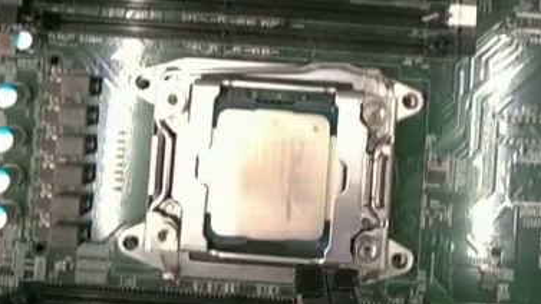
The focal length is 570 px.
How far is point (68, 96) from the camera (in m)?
0.193
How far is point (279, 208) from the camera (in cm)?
19.1
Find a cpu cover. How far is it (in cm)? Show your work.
Pixel: (180, 157)
Opposite edges: (260, 279), (269, 63)
Span in the image = √((269 − 260)² + (279 − 63)²) = 216 px
Physical span ≈ 7.5 cm
Distance = focal length × physical span / span in the image = 570 × 7.5 / 216 = 19.8 cm
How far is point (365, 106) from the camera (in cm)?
19.5
